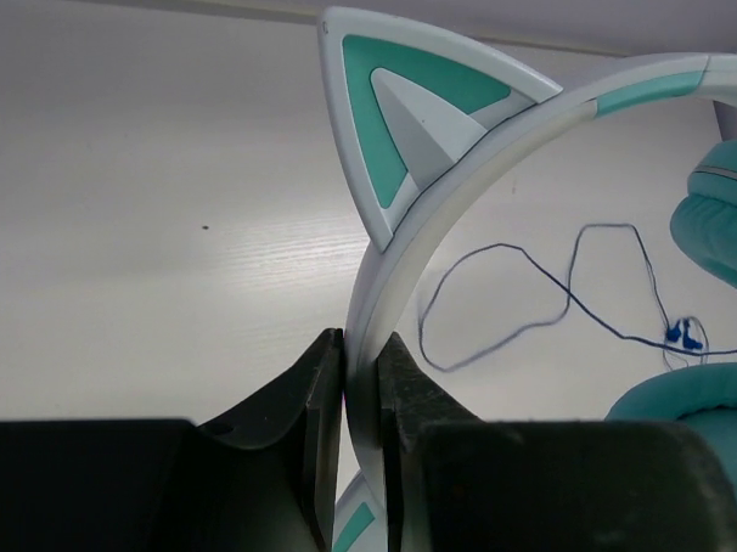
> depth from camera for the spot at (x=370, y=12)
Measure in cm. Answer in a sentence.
The spot at (x=370, y=12) sits 9.7 centimeters from the camera.
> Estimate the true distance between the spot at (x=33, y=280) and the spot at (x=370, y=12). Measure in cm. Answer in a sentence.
The direct distance between the spot at (x=33, y=280) and the spot at (x=370, y=12) works out to 38.9 centimeters.
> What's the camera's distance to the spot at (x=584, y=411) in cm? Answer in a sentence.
Along the camera's viewing axis, the spot at (x=584, y=411) is 56.8 centimeters out.
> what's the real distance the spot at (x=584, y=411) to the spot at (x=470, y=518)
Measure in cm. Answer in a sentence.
Taking depth into account, the spot at (x=584, y=411) and the spot at (x=470, y=518) are 61.6 centimeters apart.
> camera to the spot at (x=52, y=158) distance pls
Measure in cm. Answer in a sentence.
In this image, the depth of the spot at (x=52, y=158) is roughly 39.6 centimeters.
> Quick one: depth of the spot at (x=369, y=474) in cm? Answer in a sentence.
From the viewpoint of this photo, the spot at (x=369, y=474) is 13.2 centimeters away.
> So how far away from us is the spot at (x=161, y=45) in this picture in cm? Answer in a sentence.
The distance between the camera and the spot at (x=161, y=45) comes out to 44.5 centimeters.
